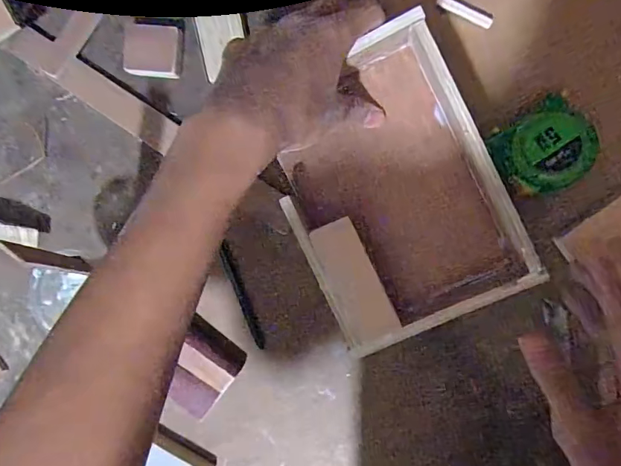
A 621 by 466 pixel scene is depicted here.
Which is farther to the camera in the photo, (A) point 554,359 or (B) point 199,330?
(B) point 199,330

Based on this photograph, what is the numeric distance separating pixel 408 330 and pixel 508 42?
0.254 m

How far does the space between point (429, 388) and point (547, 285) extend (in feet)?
0.448

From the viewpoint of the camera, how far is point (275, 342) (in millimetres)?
429

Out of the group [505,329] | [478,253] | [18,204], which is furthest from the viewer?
[18,204]

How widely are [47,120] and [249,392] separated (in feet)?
1.069

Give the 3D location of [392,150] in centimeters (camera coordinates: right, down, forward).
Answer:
(6.3, -6.3, 35.1)

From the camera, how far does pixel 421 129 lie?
0.345m

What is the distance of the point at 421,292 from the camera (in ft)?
1.162

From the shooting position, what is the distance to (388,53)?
1.133 feet

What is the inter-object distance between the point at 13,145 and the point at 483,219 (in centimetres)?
43.4

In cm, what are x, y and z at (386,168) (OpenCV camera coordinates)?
(5.9, -5.0, 35.4)

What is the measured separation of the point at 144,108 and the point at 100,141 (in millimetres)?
57

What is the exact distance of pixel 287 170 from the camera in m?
0.361

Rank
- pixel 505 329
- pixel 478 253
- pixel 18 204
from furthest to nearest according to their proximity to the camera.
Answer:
pixel 18 204 > pixel 505 329 > pixel 478 253

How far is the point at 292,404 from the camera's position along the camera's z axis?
0.437m

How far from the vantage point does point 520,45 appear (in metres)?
0.379

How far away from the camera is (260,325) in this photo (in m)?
0.429

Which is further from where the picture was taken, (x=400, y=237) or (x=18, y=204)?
(x=18, y=204)

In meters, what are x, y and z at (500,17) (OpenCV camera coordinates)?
(0.156, -0.178, 0.376)

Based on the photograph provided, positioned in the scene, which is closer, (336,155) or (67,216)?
(336,155)

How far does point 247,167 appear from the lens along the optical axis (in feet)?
0.743

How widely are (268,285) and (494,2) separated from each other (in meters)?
0.309
